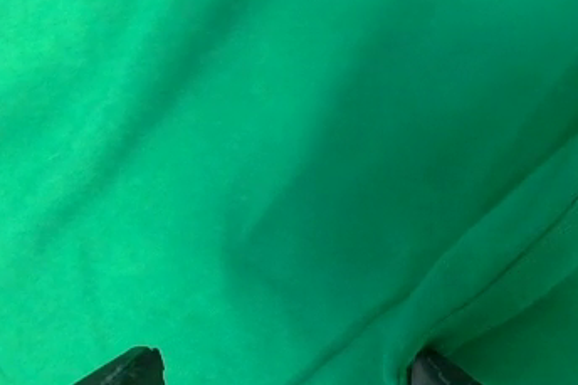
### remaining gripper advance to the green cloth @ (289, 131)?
36 millimetres

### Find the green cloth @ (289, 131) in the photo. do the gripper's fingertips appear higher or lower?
lower

